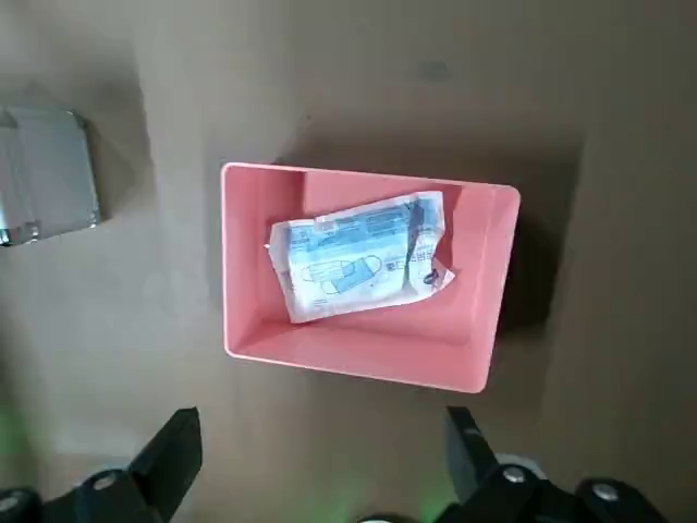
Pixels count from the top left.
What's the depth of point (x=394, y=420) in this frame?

0.636 m

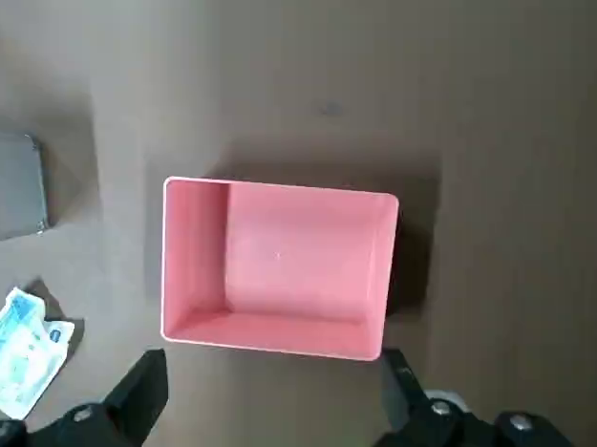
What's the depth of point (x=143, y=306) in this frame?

0.643 m

